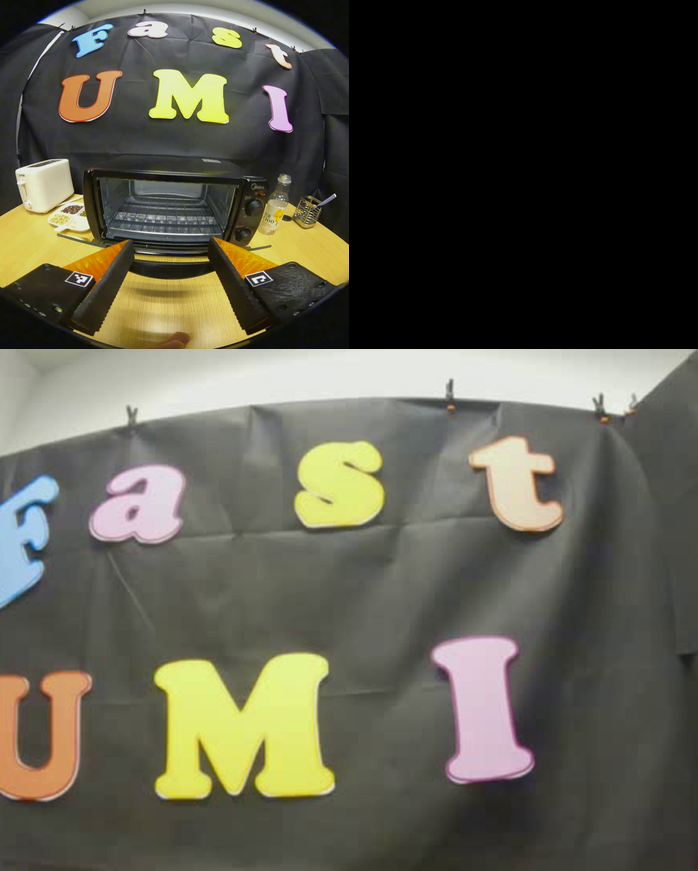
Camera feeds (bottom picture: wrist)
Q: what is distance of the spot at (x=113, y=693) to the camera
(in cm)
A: About 95.5 centimeters
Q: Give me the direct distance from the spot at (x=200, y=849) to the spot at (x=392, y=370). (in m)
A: About 1.399 meters
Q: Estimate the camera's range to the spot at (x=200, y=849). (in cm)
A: About 83.1 centimeters
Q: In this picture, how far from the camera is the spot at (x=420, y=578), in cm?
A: About 102.5 centimeters
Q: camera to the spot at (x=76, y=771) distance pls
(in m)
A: About 0.886 meters
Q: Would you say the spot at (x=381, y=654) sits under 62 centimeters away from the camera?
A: No
